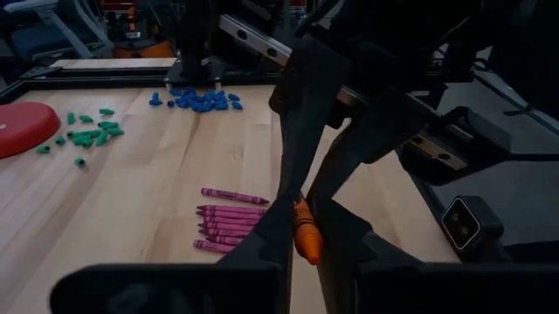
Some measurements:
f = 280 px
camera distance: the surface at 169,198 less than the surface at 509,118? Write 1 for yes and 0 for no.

1

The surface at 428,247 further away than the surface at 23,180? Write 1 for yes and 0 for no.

0

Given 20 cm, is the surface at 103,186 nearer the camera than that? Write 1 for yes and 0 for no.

0

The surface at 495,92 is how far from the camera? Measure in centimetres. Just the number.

251.5

